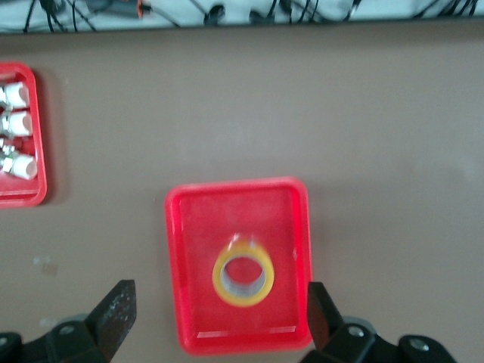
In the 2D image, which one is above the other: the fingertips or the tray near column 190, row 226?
the tray near column 190, row 226
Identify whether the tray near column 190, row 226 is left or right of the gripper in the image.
left
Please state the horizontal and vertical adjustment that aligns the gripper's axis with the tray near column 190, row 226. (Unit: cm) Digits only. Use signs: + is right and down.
(-9.2, 7.5)
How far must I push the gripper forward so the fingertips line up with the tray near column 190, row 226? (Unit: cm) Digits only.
41.0
